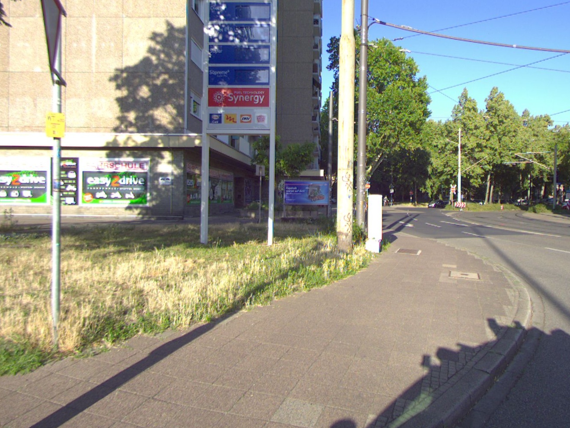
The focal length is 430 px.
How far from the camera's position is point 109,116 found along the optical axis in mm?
22714

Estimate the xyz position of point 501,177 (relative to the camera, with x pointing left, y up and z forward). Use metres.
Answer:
(-39.04, 6.26, 74.50)

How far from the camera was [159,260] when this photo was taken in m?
7.55

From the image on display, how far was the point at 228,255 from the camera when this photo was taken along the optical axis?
8274mm

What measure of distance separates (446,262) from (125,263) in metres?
6.32

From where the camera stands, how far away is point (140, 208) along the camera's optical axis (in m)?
22.7

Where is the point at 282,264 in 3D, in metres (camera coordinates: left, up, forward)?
(0.03, -0.82, 7.32)

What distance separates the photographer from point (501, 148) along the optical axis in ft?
192

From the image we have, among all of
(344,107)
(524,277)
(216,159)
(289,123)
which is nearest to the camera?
(524,277)

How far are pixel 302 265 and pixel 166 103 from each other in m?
17.5

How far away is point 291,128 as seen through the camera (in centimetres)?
4674

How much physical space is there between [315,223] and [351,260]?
334 inches

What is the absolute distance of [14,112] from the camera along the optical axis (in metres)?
23.3

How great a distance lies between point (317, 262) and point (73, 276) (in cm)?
365

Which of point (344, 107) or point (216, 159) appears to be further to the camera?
point (216, 159)

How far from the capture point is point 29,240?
10509 mm

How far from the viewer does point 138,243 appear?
995 cm

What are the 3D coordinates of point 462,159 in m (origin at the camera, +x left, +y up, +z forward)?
(-24.54, 7.29, 57.30)

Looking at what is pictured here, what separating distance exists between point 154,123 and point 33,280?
17.7 meters

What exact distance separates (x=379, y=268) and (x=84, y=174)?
766 inches

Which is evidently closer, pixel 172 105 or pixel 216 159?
pixel 172 105

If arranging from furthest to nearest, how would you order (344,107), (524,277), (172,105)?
(172,105), (344,107), (524,277)

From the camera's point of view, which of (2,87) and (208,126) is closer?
(208,126)
